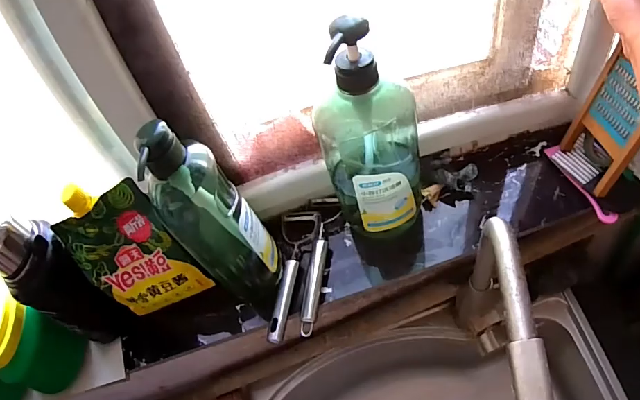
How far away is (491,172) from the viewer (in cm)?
53.7

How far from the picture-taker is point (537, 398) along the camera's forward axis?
0.25 metres

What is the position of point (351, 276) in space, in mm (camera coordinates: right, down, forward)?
(36, 89, 499)

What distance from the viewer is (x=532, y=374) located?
0.867 ft

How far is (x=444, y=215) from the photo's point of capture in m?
0.71

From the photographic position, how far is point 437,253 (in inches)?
27.39

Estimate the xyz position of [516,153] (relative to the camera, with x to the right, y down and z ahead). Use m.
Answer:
(0.264, -0.067, 0.537)

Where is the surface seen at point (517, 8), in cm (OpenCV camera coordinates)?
(19.5, -21.2, 39.0)

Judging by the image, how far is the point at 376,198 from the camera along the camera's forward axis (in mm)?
439

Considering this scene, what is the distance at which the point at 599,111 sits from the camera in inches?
17.11

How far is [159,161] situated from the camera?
34.2cm

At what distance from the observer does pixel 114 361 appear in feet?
1.67
